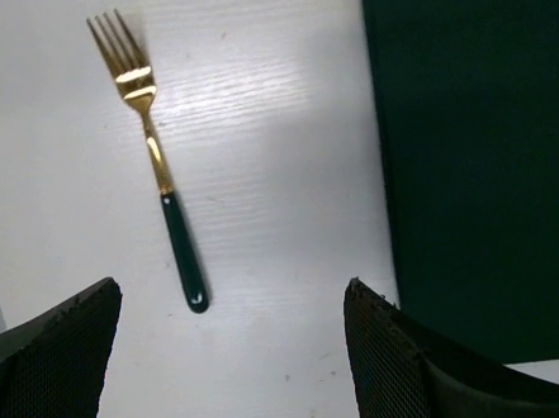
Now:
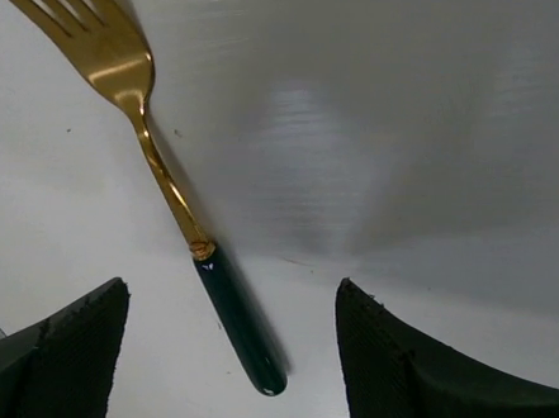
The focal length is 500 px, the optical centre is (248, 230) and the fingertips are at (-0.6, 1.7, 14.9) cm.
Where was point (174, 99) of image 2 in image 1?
[163, 107]
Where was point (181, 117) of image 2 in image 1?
[166, 117]
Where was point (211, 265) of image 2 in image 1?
[168, 200]
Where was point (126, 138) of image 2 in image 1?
[135, 130]
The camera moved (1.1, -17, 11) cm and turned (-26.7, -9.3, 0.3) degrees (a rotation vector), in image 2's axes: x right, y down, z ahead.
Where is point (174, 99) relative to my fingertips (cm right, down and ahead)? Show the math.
In image 1: (163, 107)
Lens distortion: small
Corrected for the turn = (163, 107) rotated by (26.7, 9.3, -0.3) degrees = (233, -192)
Parallax in y = -192 - 99 = -291 px
Pixels from centre = -192 - 230 = -422 px
Depth = (focal length * move down - pixels from centre * move ahead) / parallax = (500 * (-17) - (-422) * 11) / (-291) = (-8500 - (-4642)) / (-291) = -3858 / (-291) = 13.3 cm
Right of the camera = (x - centre x) * depth / focal length = (174 - 248) * 13.3 / 500 = -2.0 cm
Down from the camera = (y - centre y) * depth / focal length = (99 - 230) * 13.3 / 500 = -3.5 cm
From the fingertips = (right, down, depth) - fingertips = (-2.0, -3.5, 13.3) - (-0.6, 1.7, 14.9) = (-1.4, -5.2, -1.6) cm
If I closed now, would that point be between the fingertips? no
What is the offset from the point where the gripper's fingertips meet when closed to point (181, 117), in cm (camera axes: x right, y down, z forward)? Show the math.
In image 1: (166, 117)
Lens distortion: small
Corrected for the turn = (166, 117) rotated by (26.7, 9.3, -0.3) degrees = (238, -177)
Parallax in y = -177 - 117 = -294 px
Pixels from centre = -177 - 230 = -407 px
Depth = (focal length * move down - pixels from centre * move ahead) / parallax = (500 * (-17) - (-407) * 11) / (-294) = (-8500 - (-4477)) / (-294) = -4023 / (-294) = 13.7 cm
Right of the camera = (x - centre x) * depth / focal length = (181 - 248) * 13.7 / 500 = -1.8 cm
Down from the camera = (y - centre y) * depth / focal length = (117 - 230) * 13.7 / 500 = -3.1 cm
From the fingertips = (right, down, depth) - fingertips = (-1.8, -3.1, 13.7) - (-0.6, 1.7, 14.9) = (-1.2, -4.8, -1.2) cm
If I closed now, would that point be between the fingertips? no
